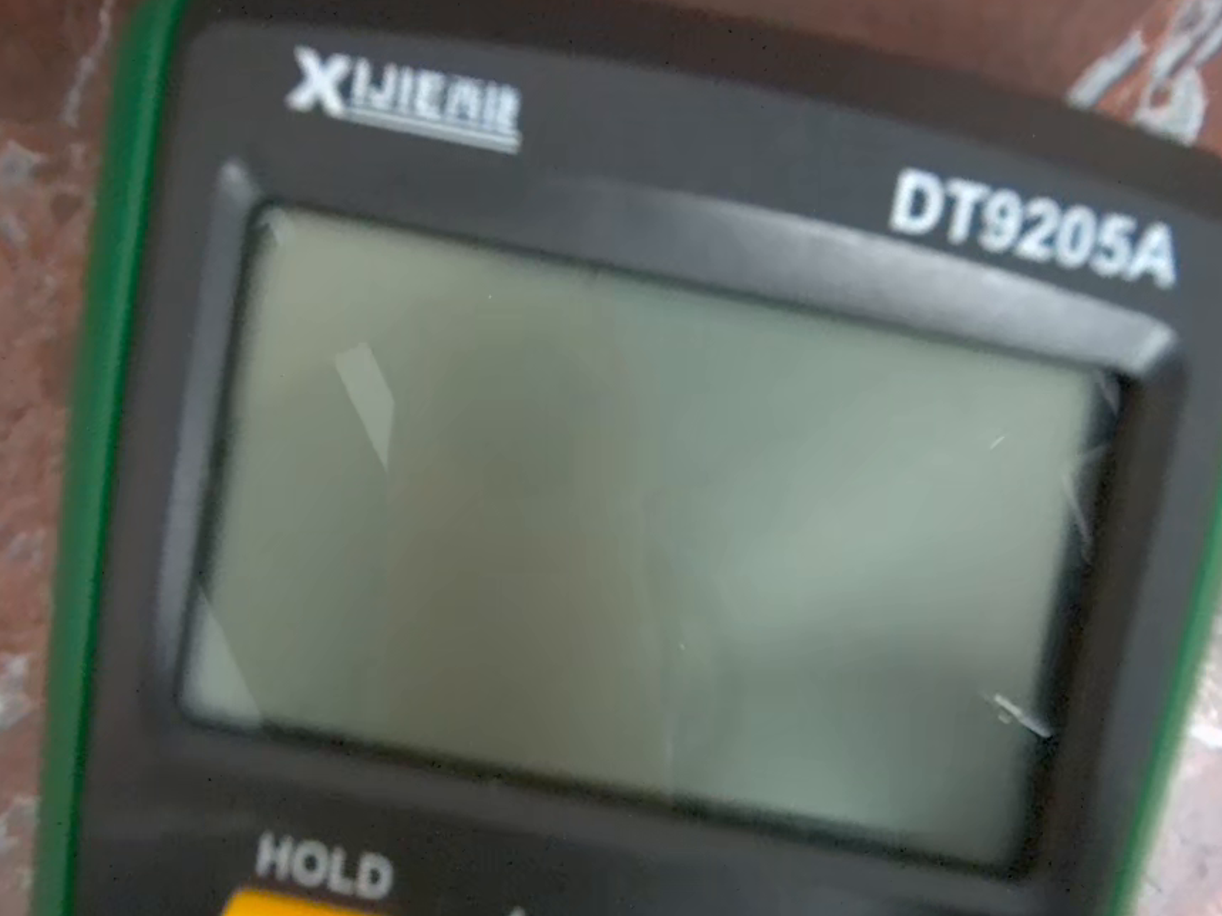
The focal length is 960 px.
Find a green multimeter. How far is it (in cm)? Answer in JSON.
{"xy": [670, 381], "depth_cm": 6.8}
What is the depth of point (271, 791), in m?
0.068
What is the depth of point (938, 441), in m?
0.069
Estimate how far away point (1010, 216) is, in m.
0.065
